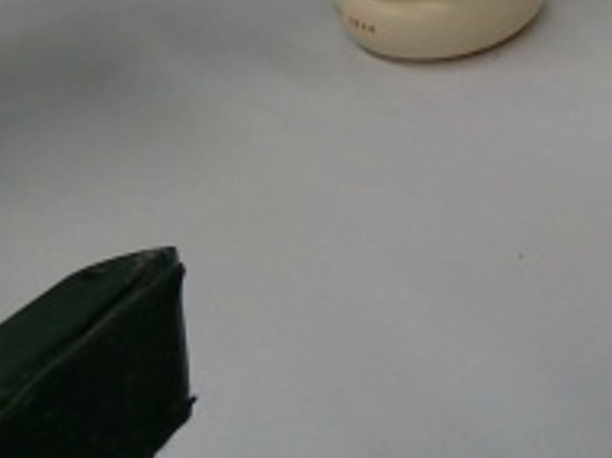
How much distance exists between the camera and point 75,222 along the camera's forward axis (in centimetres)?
29.5

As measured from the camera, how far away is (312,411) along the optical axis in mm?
199

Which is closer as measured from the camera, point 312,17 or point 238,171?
point 238,171

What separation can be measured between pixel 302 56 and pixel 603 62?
145mm

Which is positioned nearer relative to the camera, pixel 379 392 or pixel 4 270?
pixel 379 392

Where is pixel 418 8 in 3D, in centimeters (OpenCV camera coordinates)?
(4.8, -9.4, 29.2)

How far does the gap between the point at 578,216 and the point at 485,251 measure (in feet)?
0.11

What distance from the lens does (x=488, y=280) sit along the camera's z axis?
0.702 feet

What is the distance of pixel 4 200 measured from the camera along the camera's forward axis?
12.65 inches

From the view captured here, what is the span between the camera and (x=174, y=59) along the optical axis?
378 mm

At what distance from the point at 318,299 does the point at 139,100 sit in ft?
0.56

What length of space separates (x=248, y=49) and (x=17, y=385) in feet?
1.03

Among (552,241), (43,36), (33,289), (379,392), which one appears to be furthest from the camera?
(43,36)

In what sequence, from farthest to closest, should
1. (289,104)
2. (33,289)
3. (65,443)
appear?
1. (289,104)
2. (33,289)
3. (65,443)

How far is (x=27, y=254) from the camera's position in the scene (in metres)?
0.29

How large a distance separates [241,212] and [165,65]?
0.14 m

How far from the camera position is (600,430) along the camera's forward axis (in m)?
0.17

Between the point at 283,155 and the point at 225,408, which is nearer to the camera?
the point at 225,408

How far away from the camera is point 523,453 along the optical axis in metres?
0.17

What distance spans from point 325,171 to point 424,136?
42 millimetres

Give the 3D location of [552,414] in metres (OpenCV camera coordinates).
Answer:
(0.065, 0.049, 0.175)

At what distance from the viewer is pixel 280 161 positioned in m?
0.29

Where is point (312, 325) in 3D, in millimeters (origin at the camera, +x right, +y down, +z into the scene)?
(3, 30, 222)
